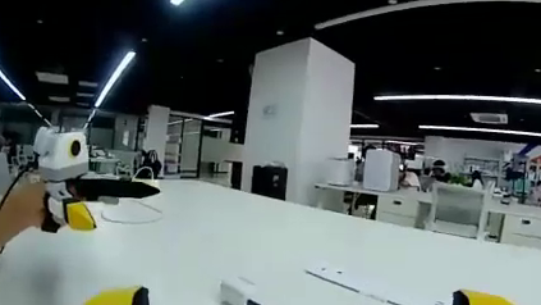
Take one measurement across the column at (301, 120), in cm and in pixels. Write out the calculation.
Actual size ≈ 144.9 cm
Endpoints: (247, 114), (350, 126)
Size in pixels = √((350 - 247)² + (126 - 114)²) = 104 px
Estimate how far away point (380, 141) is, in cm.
532.3
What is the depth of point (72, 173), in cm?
28.1
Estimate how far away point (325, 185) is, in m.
2.919
